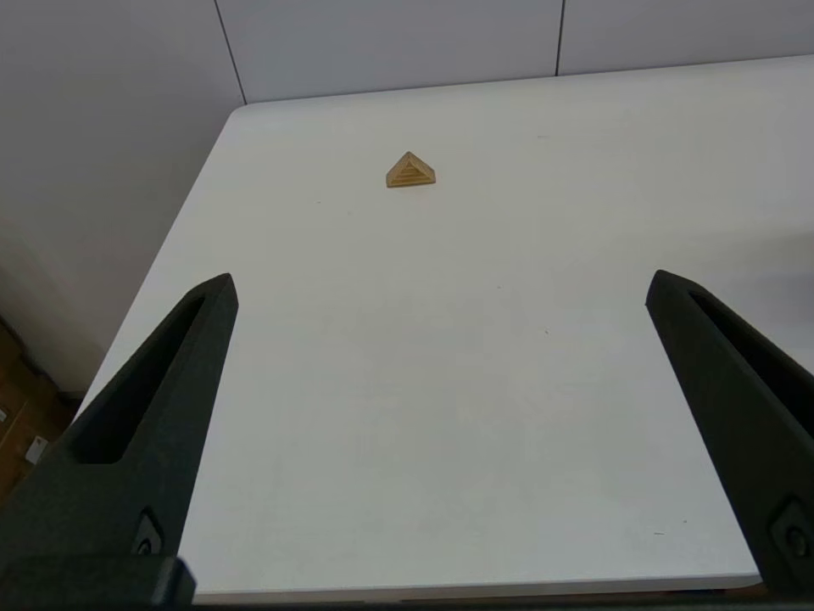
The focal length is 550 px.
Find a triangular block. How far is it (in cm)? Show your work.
Position in the image: (411, 172)
Opposite edges: (388, 170), (429, 167)
Span in pixels = √((429 - 388)² + (170 - 167)²) = 41 px
True span ≈ 4.0 cm
Distance = focal length × true span / span in pixels = 550 × 4.0 / 41 = 53.7 cm
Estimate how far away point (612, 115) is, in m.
0.598
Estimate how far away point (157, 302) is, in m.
0.441
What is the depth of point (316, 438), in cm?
33.7
